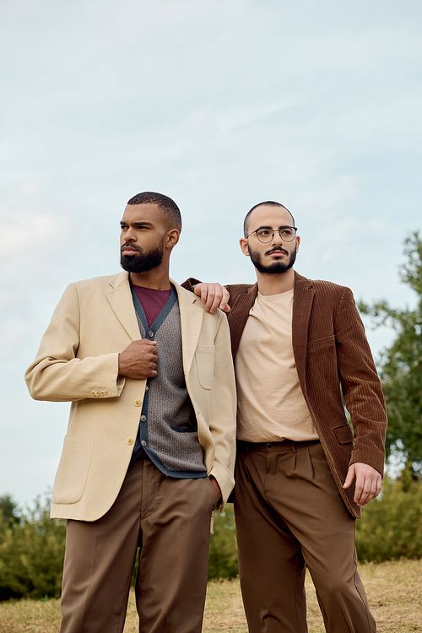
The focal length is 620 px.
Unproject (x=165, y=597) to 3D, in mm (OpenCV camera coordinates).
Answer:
(-215, 1338, 2926)

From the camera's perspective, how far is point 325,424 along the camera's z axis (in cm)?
357

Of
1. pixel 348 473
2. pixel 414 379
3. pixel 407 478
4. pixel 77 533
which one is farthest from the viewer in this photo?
pixel 414 379

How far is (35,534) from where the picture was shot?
26.5 ft

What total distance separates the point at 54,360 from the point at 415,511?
7035 mm

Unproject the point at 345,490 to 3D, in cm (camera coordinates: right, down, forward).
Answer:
(76, 99, 349)

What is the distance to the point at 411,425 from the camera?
15594 millimetres

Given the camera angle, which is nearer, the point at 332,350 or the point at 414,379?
the point at 332,350

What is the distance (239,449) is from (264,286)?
3.50 ft

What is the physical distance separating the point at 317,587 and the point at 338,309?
1.60 metres

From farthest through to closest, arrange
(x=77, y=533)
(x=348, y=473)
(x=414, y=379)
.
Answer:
(x=414, y=379)
(x=348, y=473)
(x=77, y=533)

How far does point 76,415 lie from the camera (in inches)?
123

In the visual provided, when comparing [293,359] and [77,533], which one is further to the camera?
[293,359]

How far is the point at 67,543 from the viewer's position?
294cm

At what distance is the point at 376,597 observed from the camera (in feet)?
18.8

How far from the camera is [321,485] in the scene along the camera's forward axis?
352 centimetres

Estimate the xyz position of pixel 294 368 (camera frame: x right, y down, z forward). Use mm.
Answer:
(502, 313, 3717)

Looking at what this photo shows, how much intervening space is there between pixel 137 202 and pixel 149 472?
1497 millimetres

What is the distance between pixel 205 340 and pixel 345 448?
105 centimetres

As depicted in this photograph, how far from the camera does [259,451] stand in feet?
12.2

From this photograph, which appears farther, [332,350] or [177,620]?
[332,350]

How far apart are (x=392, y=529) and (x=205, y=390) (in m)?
6.19

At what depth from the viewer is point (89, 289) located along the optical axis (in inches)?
131
